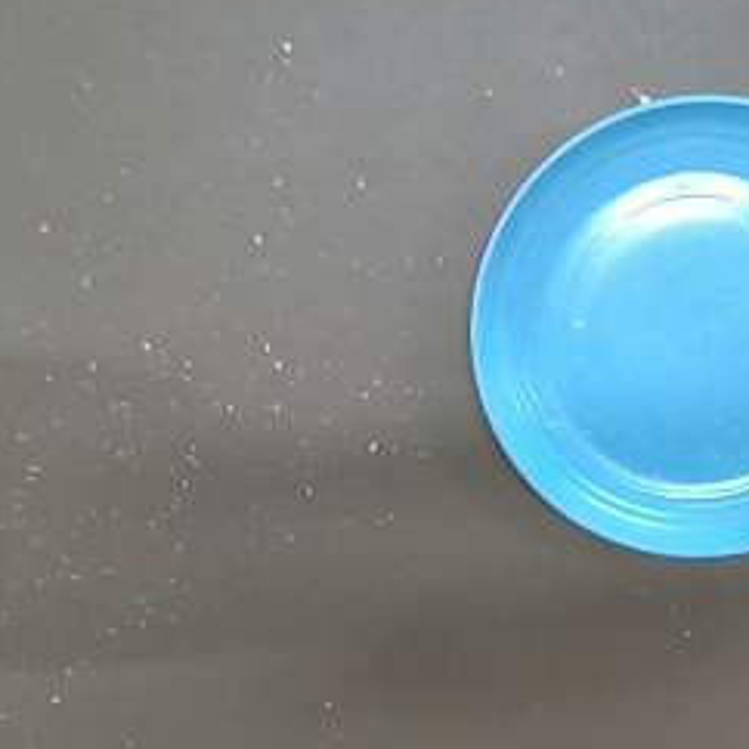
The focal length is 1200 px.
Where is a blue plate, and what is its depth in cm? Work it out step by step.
Position in the image: (707, 301)
Endpoints: (702, 97), (702, 555)
Apparent size = 555 - 97 = 458 px
Actual size: about 19.7 cm
Distance = focal length * actual size / apparent size = 1200 * 19.7 / 458 = 51.6 cm
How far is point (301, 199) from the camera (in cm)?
52.7
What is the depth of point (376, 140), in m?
0.522
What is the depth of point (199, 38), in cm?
51.3
